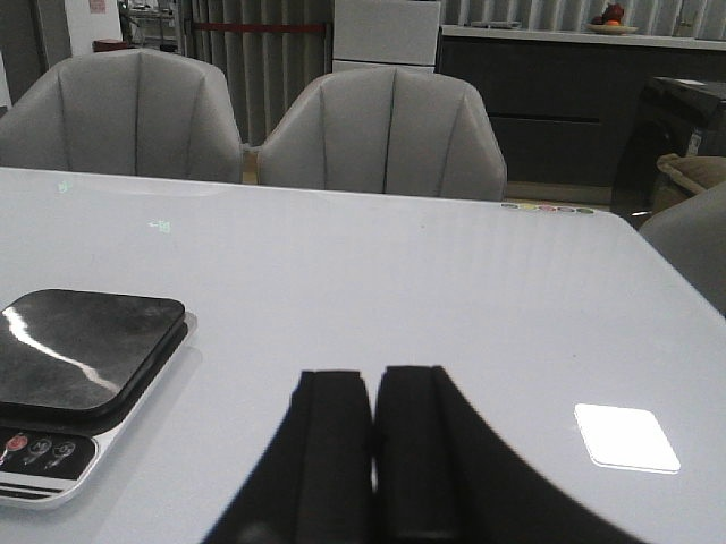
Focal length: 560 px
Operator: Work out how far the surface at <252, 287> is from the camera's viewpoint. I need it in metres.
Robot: Around 0.569 m.
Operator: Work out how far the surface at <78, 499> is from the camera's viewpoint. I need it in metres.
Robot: Around 0.319 m.
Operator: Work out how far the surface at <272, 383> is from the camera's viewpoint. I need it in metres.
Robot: Around 0.425 m.
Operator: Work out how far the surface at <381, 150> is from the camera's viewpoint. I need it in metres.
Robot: Around 1.154 m.
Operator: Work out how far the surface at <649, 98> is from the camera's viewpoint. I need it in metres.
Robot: Around 1.977 m.
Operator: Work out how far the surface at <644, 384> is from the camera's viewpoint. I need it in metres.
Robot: Around 0.450 m.
